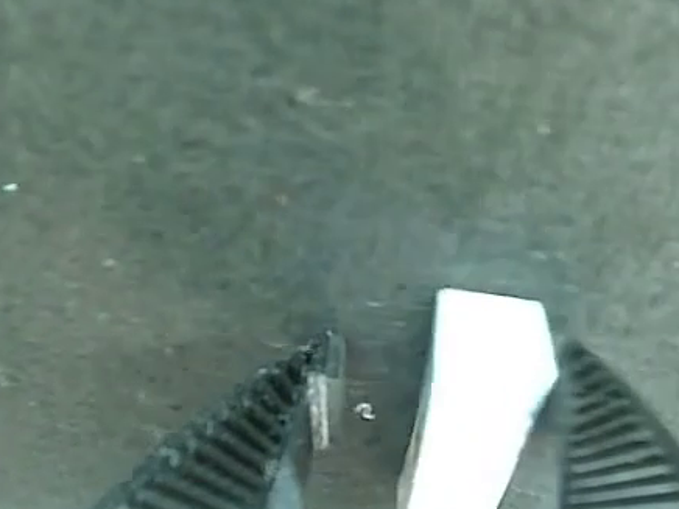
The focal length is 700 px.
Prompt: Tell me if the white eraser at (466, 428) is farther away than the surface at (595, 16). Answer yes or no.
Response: Yes

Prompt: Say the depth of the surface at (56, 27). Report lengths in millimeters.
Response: Roughly 101 millimeters

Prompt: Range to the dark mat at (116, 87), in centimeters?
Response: Roughly 10.5 centimeters

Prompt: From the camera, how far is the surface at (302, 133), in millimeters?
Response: Roughly 106 millimeters

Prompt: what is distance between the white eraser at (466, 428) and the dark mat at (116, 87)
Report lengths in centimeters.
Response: Roughly 7.5 centimeters

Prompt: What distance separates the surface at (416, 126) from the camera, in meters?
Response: Roughly 0.103 meters

